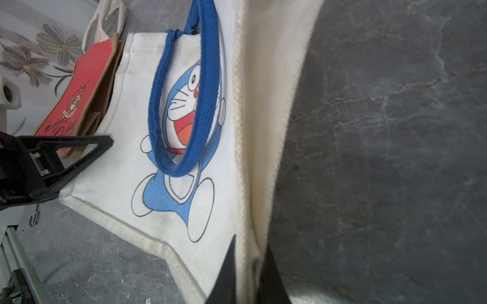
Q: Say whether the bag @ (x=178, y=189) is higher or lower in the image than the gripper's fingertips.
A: In the image, the bag @ (x=178, y=189) appears higher than the gripper's fingertips.
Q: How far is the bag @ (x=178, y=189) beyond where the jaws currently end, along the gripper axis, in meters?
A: In the pointing direction, the distance still to close between the jaws and the bag @ (x=178, y=189) is 0.088 m.
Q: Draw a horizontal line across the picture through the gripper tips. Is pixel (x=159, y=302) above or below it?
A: Pixel (x=159, y=302) appears below the gripper tips in the picture.
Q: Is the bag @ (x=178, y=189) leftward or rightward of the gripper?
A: To line up with the bag @ (x=178, y=189), the gripper must shift left.
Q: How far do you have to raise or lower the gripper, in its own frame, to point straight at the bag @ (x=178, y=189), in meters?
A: For the arm to point straight at the bag @ (x=178, y=189), its up/down shift in the gripper frame is 0.036 m down.
